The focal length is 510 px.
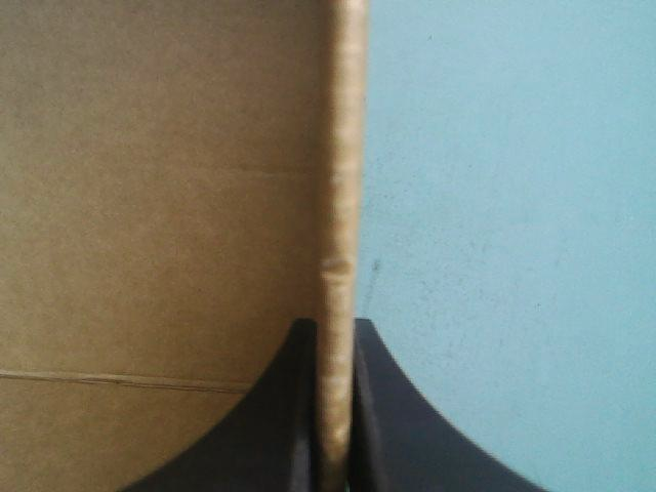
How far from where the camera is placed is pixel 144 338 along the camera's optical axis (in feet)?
0.58

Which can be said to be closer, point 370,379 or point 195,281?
point 370,379

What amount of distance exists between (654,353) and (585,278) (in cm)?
7.6

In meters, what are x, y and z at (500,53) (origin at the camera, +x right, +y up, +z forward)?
(0.156, 0.151, 0.458)

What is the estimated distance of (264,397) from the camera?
8.4cm

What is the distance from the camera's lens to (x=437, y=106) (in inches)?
17.26

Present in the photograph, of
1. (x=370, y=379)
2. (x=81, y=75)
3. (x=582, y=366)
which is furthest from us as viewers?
(x=582, y=366)

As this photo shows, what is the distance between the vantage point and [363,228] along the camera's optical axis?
1.329ft

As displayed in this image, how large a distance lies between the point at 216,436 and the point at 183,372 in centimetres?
11.1

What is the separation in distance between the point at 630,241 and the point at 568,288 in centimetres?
7.1

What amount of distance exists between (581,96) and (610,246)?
0.14m

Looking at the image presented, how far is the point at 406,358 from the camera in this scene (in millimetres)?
384

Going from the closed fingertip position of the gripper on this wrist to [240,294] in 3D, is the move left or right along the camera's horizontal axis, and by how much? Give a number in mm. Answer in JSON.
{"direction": "left", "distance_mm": 30}

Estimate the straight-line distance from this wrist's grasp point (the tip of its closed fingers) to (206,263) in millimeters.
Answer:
66

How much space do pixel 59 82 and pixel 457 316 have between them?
322 mm

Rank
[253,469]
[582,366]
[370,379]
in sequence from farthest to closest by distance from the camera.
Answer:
[582,366] > [370,379] > [253,469]

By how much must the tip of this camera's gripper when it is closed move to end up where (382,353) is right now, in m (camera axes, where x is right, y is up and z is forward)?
(0.010, 0.006, -0.023)

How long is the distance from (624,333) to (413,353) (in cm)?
17.2

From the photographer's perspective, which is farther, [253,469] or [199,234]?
[199,234]

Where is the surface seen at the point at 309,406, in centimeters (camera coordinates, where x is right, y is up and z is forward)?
(-0.3, -3.0, 8.3)

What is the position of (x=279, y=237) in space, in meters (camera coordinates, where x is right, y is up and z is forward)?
(-0.016, -0.005, 0.167)

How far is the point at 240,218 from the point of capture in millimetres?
168

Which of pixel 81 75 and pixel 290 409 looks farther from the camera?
pixel 81 75

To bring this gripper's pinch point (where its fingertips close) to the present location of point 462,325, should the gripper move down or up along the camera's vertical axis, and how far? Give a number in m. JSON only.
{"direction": "down", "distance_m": 0.048}

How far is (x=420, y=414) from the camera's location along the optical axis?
0.262ft

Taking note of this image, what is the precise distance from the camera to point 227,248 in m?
0.17

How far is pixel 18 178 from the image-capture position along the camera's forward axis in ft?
0.55
